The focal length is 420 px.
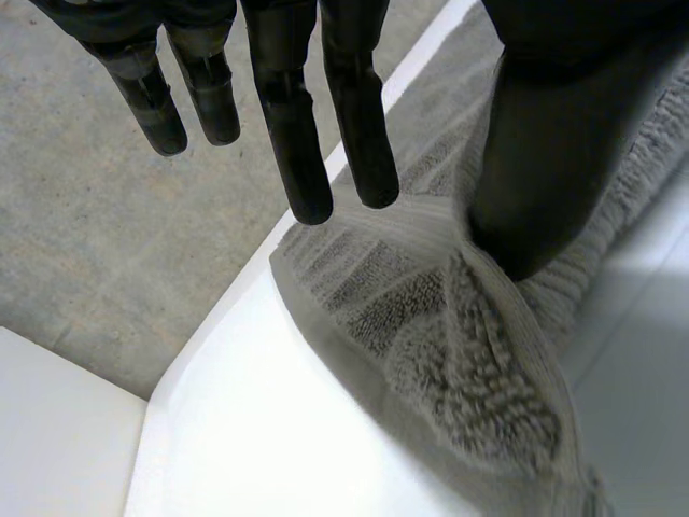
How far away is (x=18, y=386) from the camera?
1.436 feet

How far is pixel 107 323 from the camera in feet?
1.862

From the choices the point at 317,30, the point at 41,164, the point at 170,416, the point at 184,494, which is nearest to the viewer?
the point at 184,494

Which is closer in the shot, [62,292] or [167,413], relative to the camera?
[167,413]

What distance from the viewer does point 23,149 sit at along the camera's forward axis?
50.9 centimetres

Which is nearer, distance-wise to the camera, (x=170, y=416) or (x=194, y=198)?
(x=170, y=416)

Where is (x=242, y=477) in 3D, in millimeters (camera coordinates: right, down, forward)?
(-62, 130, 252)

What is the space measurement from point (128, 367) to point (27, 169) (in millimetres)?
284

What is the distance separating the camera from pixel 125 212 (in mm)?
556

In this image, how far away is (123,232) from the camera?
55.9 cm

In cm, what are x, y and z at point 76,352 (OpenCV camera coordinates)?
(-35.9, 12.1, 56.1)

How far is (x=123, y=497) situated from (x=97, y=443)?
0.075 m

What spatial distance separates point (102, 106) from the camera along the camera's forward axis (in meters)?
0.530

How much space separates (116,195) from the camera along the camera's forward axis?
0.550 meters

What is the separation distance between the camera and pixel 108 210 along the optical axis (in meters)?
0.549

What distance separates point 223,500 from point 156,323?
39.0 centimetres

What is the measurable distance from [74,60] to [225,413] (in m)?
0.472

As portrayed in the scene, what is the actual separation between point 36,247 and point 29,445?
259mm

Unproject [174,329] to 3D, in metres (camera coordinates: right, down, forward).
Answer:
(-0.242, 0.095, 0.598)

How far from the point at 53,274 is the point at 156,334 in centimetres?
15.0

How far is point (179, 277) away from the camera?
0.590m

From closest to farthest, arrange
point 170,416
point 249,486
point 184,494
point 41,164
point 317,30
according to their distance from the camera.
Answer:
point 249,486 < point 184,494 < point 170,416 < point 41,164 < point 317,30
